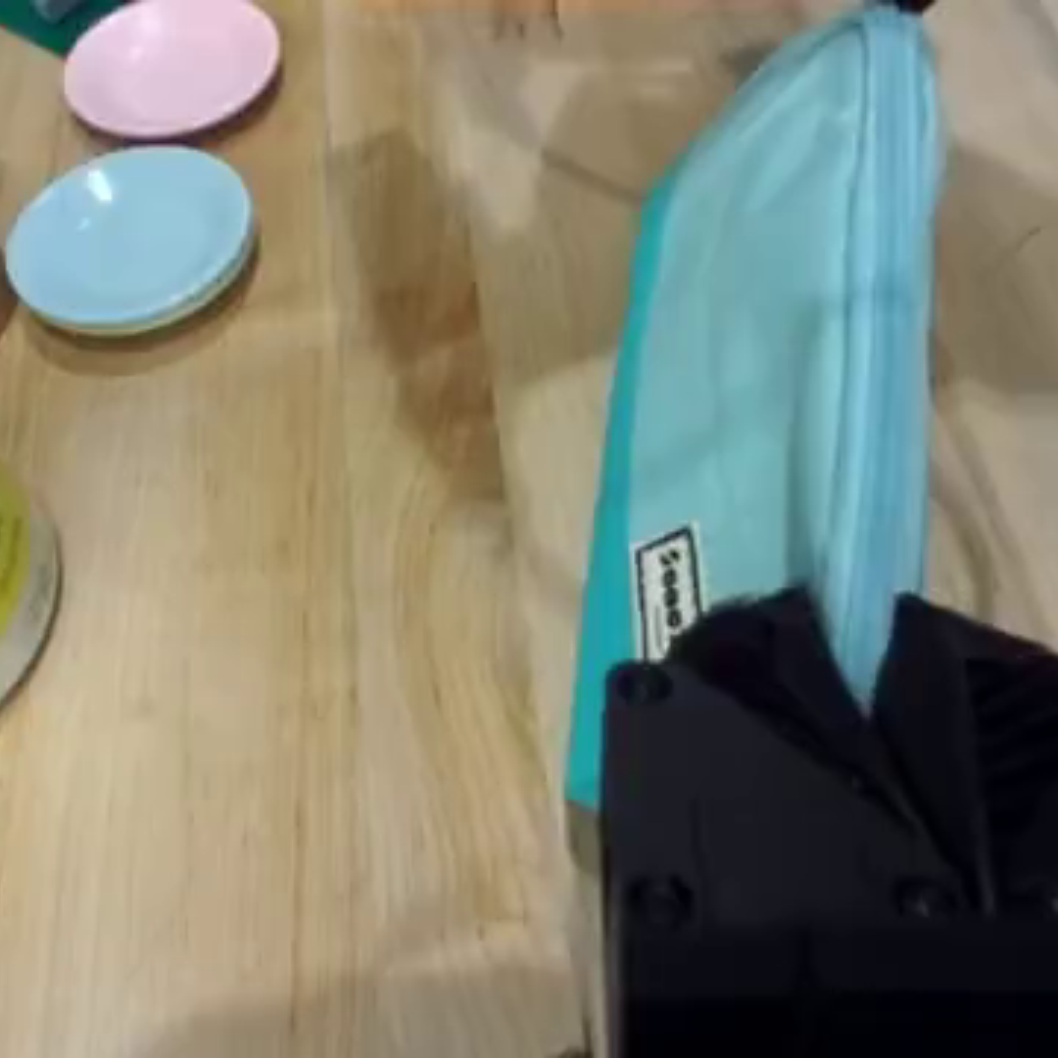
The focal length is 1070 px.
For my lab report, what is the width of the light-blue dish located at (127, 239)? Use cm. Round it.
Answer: 8 cm
